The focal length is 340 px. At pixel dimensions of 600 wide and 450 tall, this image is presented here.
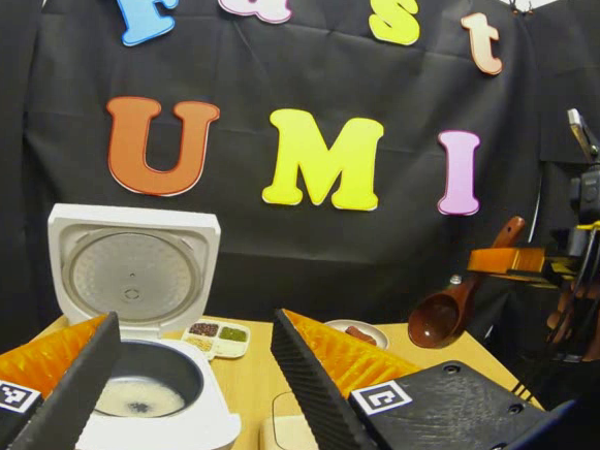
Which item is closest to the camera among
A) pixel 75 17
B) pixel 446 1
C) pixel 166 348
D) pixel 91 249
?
pixel 91 249

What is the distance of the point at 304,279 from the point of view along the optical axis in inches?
36.92

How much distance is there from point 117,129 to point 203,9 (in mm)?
471

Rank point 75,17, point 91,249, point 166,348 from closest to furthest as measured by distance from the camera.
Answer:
1. point 91,249
2. point 166,348
3. point 75,17

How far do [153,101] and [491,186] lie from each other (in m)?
1.045

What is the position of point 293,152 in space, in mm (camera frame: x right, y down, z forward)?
(-13, -220, 868)

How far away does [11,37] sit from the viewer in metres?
0.466

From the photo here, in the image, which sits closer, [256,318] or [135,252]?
[135,252]

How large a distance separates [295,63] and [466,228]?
0.753m

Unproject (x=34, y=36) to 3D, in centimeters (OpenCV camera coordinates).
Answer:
(-70.5, -58.2, 54.0)

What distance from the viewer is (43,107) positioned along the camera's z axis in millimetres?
643

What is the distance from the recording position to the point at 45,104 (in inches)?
25.33

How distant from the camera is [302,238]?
918mm

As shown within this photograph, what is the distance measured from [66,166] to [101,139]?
134 mm

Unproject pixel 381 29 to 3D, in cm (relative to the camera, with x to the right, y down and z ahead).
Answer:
(28.5, -62.0, 79.6)

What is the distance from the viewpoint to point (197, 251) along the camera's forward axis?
0.426 meters

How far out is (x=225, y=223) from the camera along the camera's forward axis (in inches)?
34.18

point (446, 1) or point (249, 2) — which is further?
point (446, 1)

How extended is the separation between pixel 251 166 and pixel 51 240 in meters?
0.600

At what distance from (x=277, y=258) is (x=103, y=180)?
0.540 meters

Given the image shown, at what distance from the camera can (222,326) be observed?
75.3cm

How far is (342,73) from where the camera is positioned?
827 millimetres

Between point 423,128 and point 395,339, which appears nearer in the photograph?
point 395,339
